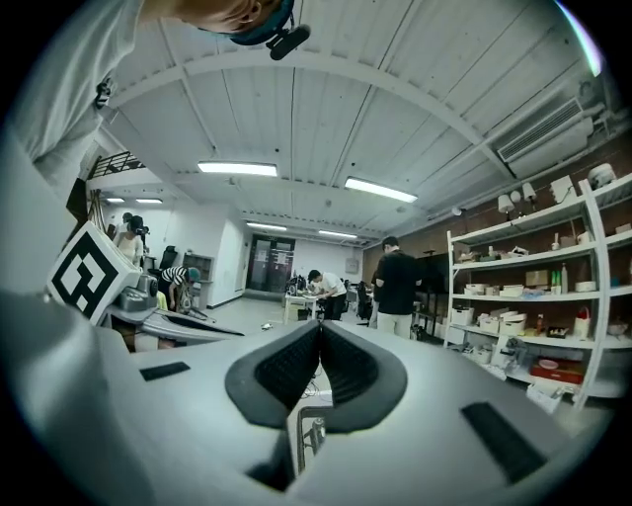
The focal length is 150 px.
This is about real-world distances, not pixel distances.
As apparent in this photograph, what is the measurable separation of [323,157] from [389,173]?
1108mm

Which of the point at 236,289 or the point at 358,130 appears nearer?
the point at 358,130

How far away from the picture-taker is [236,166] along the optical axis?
1726 mm

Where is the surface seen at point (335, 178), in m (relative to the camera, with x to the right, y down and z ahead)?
(0.263, -1.272, 2.533)

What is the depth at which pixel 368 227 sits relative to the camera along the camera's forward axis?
470.1 centimetres

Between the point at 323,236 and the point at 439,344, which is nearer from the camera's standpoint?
the point at 439,344

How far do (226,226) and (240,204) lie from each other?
760mm

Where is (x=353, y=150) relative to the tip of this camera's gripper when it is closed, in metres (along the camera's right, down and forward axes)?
(0.461, -1.431, 1.742)

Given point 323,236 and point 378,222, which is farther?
point 323,236

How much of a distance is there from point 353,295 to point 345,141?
4.64m

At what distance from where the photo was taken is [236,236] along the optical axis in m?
4.45

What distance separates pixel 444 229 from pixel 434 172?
1361mm

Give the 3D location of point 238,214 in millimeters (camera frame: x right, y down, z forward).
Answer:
(-2651, -1098, 4397)

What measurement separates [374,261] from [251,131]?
4.63 meters

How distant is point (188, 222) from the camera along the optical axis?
11.095ft

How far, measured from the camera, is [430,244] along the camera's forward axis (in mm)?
3004

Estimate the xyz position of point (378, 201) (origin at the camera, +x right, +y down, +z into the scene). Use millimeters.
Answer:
(1267, -1045, 3055)

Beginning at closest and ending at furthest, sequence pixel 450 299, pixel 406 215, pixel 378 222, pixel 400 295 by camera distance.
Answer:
pixel 400 295
pixel 450 299
pixel 406 215
pixel 378 222

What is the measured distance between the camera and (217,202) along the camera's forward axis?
3.71 m

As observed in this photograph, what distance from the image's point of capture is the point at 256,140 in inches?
69.41

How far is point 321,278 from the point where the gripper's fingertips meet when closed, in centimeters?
292.5

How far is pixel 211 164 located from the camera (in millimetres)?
1648

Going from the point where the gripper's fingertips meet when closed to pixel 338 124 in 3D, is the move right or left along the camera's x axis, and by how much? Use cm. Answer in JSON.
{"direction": "right", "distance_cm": 21.5}

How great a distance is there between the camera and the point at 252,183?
2.70m

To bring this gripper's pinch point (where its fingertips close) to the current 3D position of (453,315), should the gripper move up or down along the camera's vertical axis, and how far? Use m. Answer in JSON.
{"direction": "down", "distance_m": 0.897}

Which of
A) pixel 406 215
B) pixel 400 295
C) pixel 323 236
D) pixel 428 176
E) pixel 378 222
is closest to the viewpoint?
pixel 400 295

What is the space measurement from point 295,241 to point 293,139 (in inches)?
140.40
